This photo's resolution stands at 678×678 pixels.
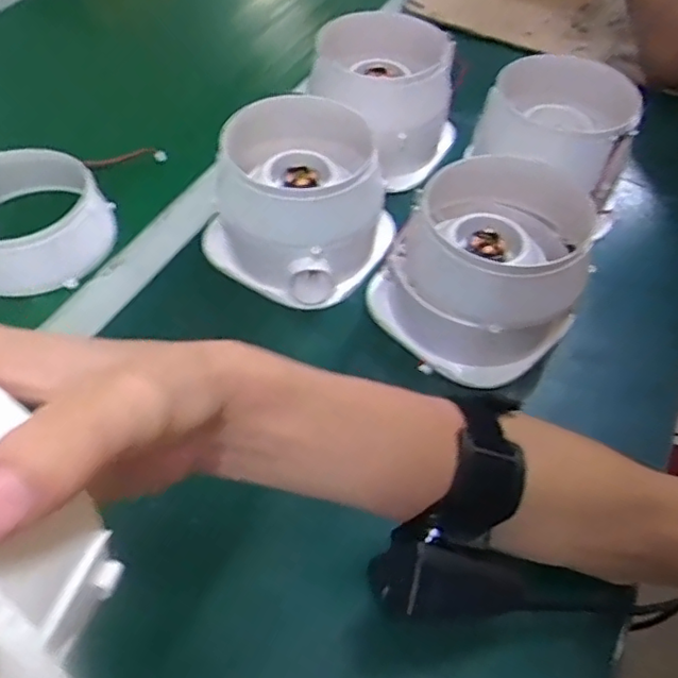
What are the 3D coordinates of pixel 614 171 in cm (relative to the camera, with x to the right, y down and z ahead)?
(21.9, -13.3, 50.5)

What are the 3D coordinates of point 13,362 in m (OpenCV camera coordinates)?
(-0.094, 0.007, 0.183)

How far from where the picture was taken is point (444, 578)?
0.895ft

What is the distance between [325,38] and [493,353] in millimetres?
329

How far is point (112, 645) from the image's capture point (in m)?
0.326

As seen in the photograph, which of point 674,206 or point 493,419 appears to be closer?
point 493,419

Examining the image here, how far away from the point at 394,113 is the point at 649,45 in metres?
0.372

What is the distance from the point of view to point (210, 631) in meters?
0.359

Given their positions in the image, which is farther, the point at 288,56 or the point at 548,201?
the point at 288,56

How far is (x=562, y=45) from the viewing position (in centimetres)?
75.0

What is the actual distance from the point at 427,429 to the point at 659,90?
57.1cm

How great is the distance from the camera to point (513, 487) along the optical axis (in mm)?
287

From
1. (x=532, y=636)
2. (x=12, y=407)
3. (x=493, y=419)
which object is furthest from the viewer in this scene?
(x=532, y=636)

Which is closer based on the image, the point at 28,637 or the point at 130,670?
the point at 28,637

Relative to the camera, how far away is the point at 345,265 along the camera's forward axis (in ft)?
1.685

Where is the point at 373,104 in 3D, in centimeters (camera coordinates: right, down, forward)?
(3.0, -20.1, 54.7)

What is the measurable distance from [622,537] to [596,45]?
25.35 inches

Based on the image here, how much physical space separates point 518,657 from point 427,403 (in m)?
0.183

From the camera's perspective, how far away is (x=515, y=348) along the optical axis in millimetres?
460

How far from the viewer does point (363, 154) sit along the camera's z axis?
51.3 centimetres

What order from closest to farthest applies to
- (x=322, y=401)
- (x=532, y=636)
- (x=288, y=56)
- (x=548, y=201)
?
(x=322, y=401) → (x=532, y=636) → (x=548, y=201) → (x=288, y=56)

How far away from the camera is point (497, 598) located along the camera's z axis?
0.954ft

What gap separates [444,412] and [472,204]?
0.253m
